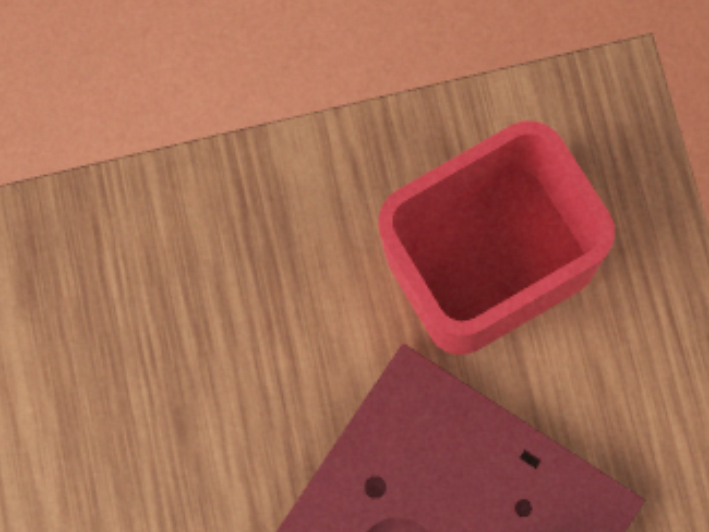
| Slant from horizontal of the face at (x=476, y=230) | 0° |
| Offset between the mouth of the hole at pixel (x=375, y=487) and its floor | 5 millimetres |
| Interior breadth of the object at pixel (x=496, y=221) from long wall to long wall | 65 millimetres |
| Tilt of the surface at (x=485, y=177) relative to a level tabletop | 89° |
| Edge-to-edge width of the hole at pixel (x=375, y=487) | 11 millimetres |
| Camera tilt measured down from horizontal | 75° |
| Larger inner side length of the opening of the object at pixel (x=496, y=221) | 84 millimetres |
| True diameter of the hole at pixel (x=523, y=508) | 9 millimetres |
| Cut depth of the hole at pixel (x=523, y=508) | 5 millimetres |
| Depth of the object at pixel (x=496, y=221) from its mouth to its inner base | 53 millimetres |
